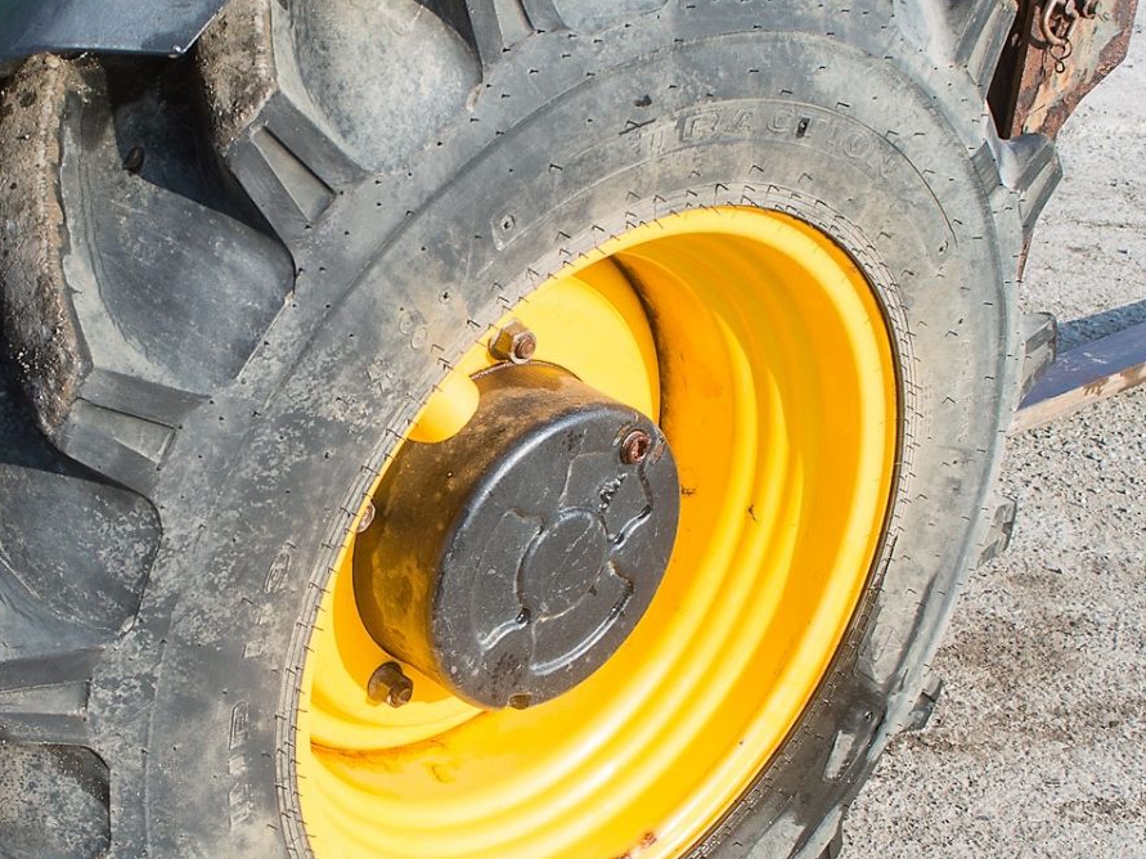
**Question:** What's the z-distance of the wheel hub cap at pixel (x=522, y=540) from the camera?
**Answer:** about 1860 mm

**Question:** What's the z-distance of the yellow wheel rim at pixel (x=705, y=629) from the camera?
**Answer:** about 2151 mm

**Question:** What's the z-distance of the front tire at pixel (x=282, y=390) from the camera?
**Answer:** about 1596 mm

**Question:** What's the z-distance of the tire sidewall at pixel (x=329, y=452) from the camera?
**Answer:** about 1631 mm

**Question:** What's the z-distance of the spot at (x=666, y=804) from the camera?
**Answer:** about 2099 mm

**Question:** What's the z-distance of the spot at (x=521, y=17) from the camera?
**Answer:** about 1638 mm

